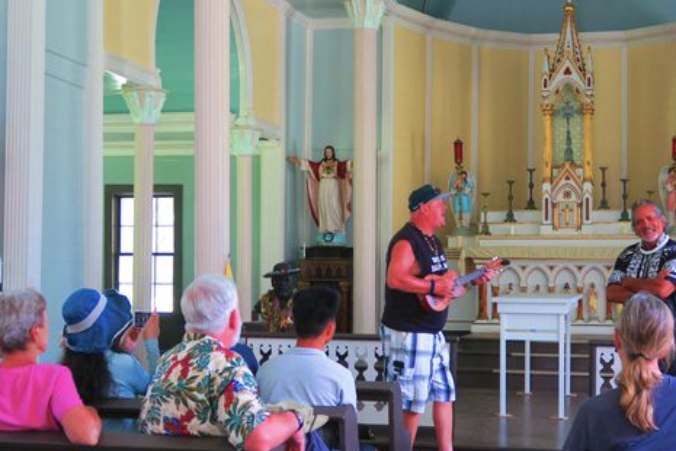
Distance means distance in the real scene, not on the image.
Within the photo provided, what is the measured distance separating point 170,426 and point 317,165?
9.93 m

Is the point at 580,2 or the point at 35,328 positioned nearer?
the point at 35,328

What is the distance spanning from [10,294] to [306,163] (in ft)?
31.8

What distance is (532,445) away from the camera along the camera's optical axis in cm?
617

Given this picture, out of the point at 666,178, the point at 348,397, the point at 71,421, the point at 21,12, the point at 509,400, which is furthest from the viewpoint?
the point at 666,178

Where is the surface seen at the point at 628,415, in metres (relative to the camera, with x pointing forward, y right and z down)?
(2.74, 0.83, 0.54)

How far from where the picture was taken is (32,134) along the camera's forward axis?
6495 mm

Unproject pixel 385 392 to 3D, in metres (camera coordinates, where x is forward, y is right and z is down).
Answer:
(4.42, 0.22, 0.76)

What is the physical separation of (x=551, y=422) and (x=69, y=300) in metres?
4.64

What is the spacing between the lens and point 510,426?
7.03 metres

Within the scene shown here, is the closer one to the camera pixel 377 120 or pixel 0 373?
pixel 0 373

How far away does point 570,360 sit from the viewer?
9526mm

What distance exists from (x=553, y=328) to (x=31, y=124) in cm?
413

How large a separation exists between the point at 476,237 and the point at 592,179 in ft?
5.53

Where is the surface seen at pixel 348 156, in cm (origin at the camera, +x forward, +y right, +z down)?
(1298, 14, -92)

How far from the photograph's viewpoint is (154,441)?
2.77m

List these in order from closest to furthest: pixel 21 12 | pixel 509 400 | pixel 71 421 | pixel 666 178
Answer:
pixel 71 421 < pixel 21 12 < pixel 509 400 < pixel 666 178

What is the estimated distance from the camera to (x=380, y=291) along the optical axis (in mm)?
12937

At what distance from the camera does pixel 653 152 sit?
44.8 feet

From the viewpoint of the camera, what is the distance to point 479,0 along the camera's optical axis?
47.9 feet

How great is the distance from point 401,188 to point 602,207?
2665 mm

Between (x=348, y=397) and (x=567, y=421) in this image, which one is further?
(x=567, y=421)

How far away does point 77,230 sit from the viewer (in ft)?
23.8
